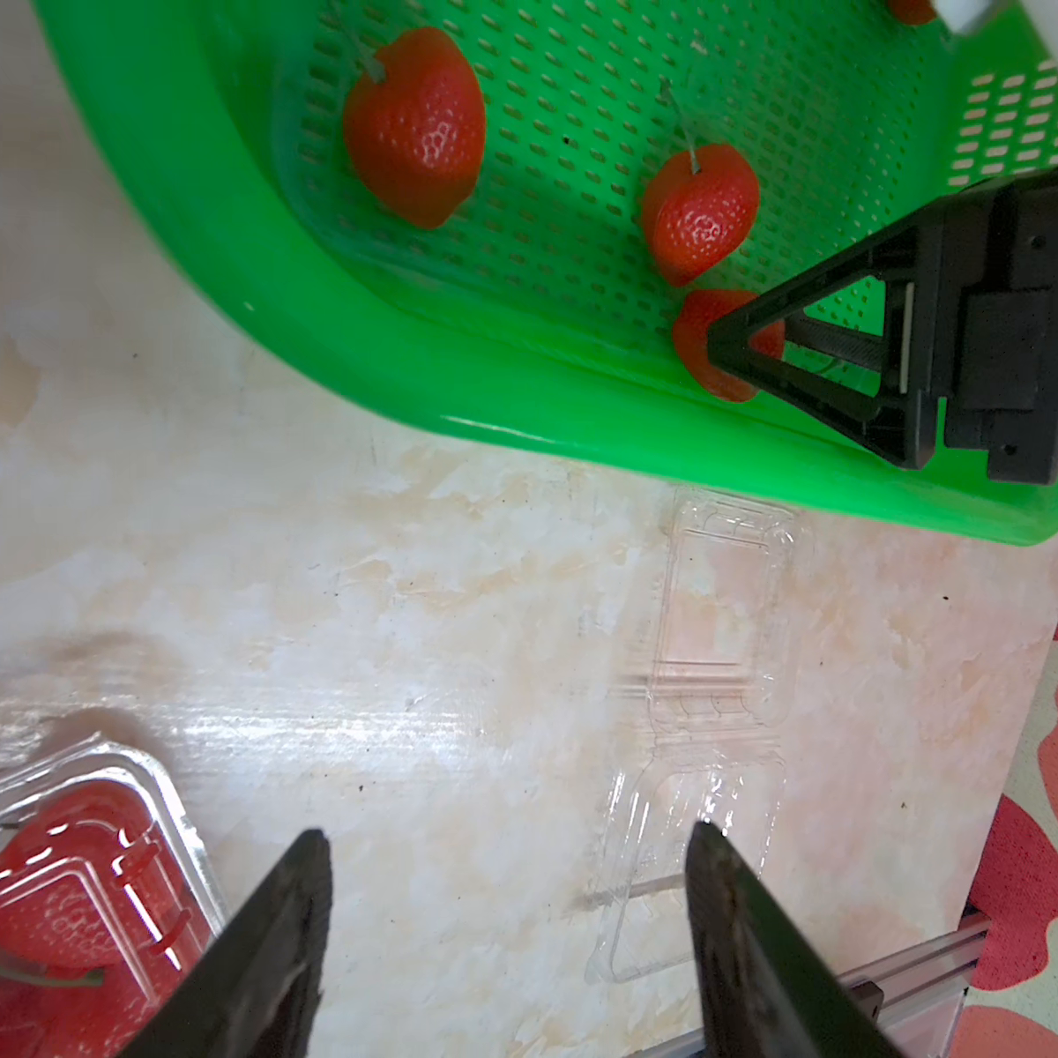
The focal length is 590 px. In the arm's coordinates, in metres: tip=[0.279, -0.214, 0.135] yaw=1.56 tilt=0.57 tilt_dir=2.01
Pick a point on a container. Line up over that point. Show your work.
Container: at (8, 927)
Going straight down, the gripper lands at: (320, 605)
Gap right in the image ≈ -0.085 m
Gap up in the image ≈ -0.050 m
Image right, in the arm's axes = (cos(yaw), sin(yaw)) = (cos(1.56), sin(1.56)) = (0.011, 1.000)
Image up, in the arm's axes = (-sin(yaw), cos(yaw)) = (-1.000, 0.011)
Move = gap right × image right + gap up × image up = -0.085 × (0.011, 1.000) + (-0.050) × (-1.000, 0.011) = (0.049, -0.086) m
Target = tip + move = (0.279, -0.214) + (0.049, -0.086) = (0.328, -0.300) m
Distance to move = √(0.049² + (-0.086)²) = 0.099 m
Lined up before moving (within 0.02 m)? 0.099 ≥ 0.02, so no
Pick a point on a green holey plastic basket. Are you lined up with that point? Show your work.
Green holey plastic basket: at (519, 295)
Going straight down, the gripper lands at: (320, 605)
Gap right in the image ≈ 0.073 m
Gap up in the image ≈ 0.095 m
Image right, in the arm's axes = (cos(yaw), sin(yaw)) = (cos(1.56), sin(1.56)) = (0.011, 1.000)
Image up, in the arm's axes = (-sin(yaw), cos(yaw)) = (-1.000, 0.011)
Move = gap right × image right + gap up × image up = 0.073 × (0.011, 1.000) + 0.095 × (-1.000, 0.011) = (-0.094, 0.074) m
Target = tip + move = (0.279, -0.214) + (-0.094, 0.074) = (0.185, -0.140) m
Distance to move = √((-0.094)² + 0.074²) = 0.120 m
Lined up (within 0.02 m)? 0.120 ≥ 0.02, so no
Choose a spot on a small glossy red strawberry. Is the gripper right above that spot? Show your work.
Small glossy red strawberry: at (707, 299)
Going straight down, the gripper lands at: (320, 605)
Gap right in the image ≈ 0.148 m
Gap up in the image ≈ 0.096 m
Image right, in the arm's axes = (cos(yaw), sin(yaw)) = (cos(1.56), sin(1.56)) = (0.011, 1.000)
Image up, in the arm's axes = (-sin(yaw), cos(yaw)) = (-1.000, 0.011)
Move = gap right × image right + gap up × image up = 0.148 × (0.011, 1.000) + 0.096 × (-1.000, 0.011) = (-0.094, 0.149) m
Target = tip + move = (0.279, -0.214) + (-0.094, 0.149) = (0.185, -0.065) m
Distance to move = √((-0.094)² + 0.149²) = 0.176 m
Lined up (within 0.02 m)? 0.176 ≥ 0.02, so no
